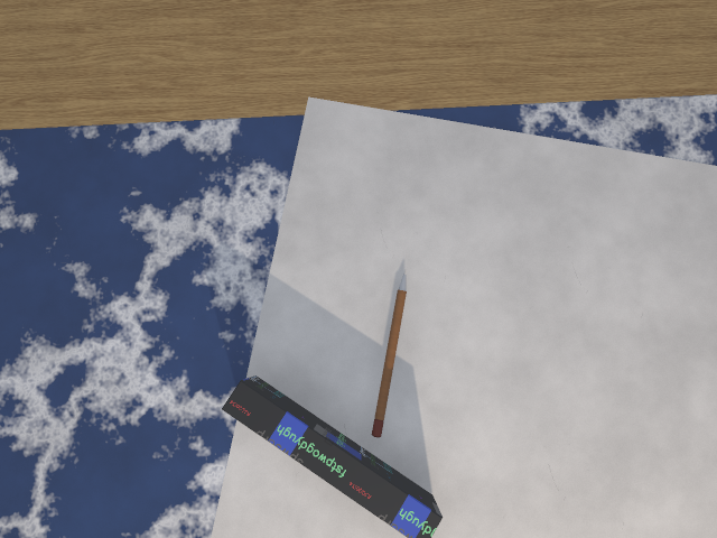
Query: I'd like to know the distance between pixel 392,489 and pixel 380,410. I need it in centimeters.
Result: 6
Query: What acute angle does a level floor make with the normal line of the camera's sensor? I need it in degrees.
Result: 81
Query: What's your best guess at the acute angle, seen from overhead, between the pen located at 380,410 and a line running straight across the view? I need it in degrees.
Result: 79
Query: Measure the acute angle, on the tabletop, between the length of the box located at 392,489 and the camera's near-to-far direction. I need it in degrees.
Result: 53
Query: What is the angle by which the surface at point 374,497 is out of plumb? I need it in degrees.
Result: 90
